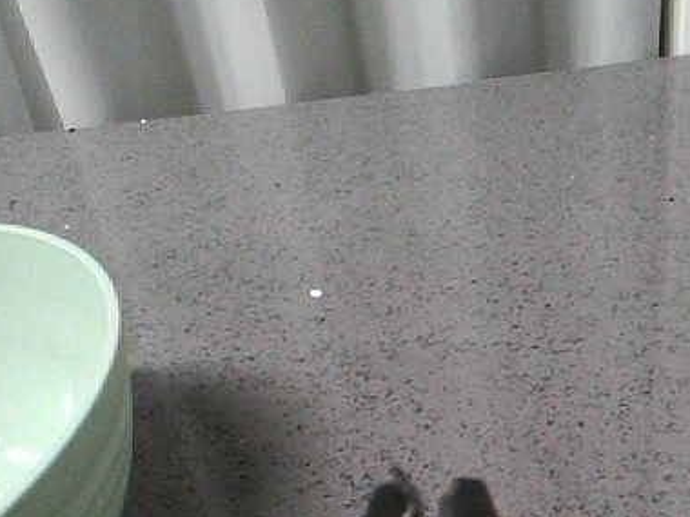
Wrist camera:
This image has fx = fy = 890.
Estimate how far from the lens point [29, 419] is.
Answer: roughly 338 millimeters
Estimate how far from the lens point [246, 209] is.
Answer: roughly 516 millimeters
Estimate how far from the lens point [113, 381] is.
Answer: roughly 243 millimeters
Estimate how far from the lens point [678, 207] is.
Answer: roughly 442 millimeters
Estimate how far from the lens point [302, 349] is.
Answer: roughly 394 millimeters
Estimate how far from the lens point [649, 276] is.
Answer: roughly 397 millimeters
